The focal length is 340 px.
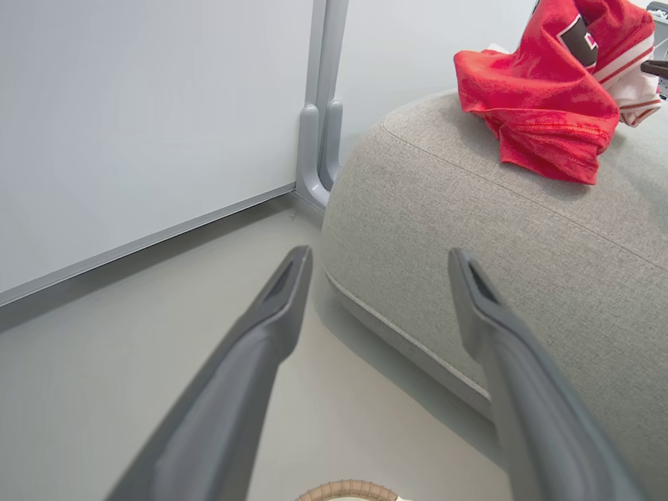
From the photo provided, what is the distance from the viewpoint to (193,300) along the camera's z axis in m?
0.556

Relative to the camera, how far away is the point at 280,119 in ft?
1.975

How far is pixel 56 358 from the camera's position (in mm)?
460

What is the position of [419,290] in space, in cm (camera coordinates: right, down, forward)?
(9.6, 4.4, 36.8)

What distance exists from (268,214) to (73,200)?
35.9 cm

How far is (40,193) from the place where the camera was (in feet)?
1.344

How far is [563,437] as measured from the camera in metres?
0.053

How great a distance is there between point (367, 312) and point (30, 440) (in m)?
0.403

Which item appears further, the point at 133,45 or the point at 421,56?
the point at 421,56

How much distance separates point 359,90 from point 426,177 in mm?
471

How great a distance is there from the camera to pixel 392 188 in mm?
354

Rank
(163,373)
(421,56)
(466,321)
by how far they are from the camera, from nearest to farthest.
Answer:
(466,321)
(163,373)
(421,56)

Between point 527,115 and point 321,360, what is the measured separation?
41.1 cm

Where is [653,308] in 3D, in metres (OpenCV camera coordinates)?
(0.256, 0.048, 0.240)

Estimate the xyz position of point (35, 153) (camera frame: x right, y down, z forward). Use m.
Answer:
(-0.324, -0.106, 0.383)

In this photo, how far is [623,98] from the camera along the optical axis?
0.297 meters

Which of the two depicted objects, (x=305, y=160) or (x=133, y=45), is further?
(x=305, y=160)

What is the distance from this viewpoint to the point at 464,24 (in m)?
0.845

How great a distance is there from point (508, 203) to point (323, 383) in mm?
343

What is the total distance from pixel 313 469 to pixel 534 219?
0.368m

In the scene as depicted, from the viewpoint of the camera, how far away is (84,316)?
1.675 feet

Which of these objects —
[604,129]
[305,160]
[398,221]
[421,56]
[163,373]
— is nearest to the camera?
[604,129]

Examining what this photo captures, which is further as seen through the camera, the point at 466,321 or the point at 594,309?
the point at 594,309
